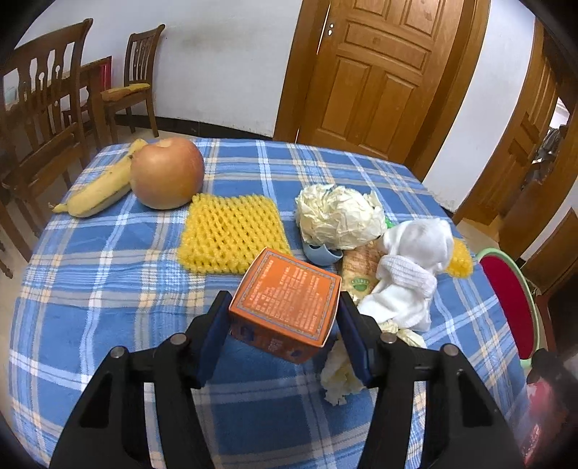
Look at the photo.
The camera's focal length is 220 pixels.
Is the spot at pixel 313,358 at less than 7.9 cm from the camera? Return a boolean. false
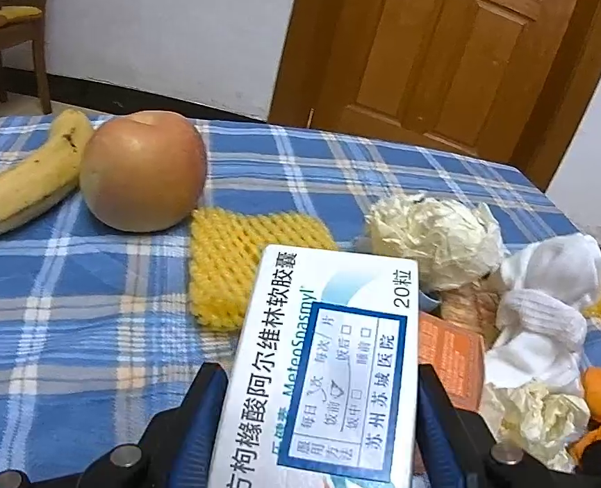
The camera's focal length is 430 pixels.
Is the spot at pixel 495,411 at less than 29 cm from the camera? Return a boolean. true
